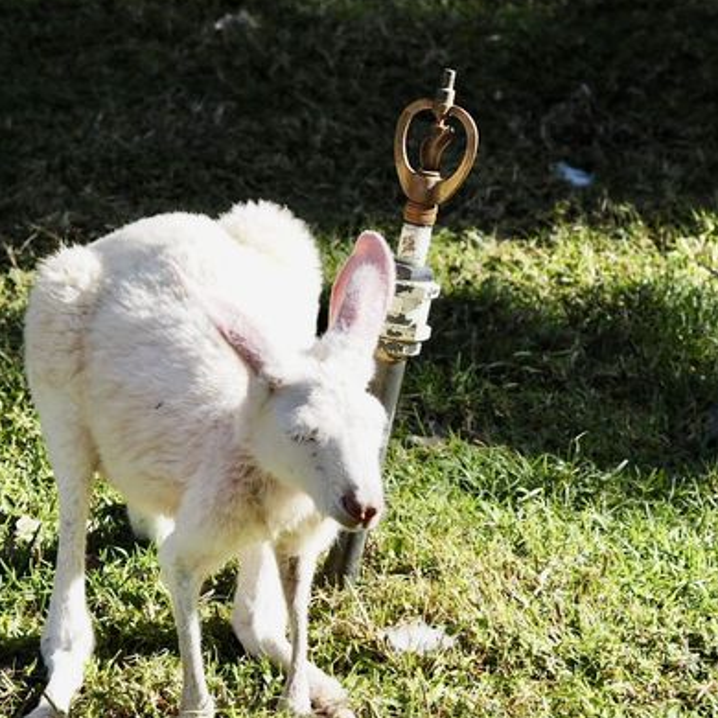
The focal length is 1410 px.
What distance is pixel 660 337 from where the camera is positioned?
13.5 feet

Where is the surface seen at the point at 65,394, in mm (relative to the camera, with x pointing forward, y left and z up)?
(2915, 599, -74)

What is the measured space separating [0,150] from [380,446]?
301 centimetres

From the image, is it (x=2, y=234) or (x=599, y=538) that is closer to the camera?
(x=599, y=538)

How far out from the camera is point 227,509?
261 centimetres

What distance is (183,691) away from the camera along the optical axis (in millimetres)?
2864

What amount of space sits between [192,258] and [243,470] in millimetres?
518

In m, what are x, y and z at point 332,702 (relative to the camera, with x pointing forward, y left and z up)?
(2.95, 0.06, -0.72)

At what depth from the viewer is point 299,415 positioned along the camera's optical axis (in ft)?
7.90

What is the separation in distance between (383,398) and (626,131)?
8.51 ft

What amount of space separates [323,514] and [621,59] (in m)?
3.71

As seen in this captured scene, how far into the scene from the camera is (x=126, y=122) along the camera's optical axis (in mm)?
5300

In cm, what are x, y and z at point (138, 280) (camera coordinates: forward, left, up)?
(287, 44, 16)

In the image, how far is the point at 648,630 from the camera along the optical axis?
10.4ft

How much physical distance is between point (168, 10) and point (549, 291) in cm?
251

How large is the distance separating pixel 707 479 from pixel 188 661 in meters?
1.53

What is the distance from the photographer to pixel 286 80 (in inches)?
220

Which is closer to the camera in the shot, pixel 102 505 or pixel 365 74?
pixel 102 505

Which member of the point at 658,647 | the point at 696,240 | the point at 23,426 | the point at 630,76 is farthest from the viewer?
the point at 630,76

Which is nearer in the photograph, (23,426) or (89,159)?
(23,426)

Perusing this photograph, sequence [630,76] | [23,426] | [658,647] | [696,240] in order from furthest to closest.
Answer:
[630,76] > [696,240] > [23,426] > [658,647]

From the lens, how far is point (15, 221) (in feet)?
15.5

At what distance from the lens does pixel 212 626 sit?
3192mm
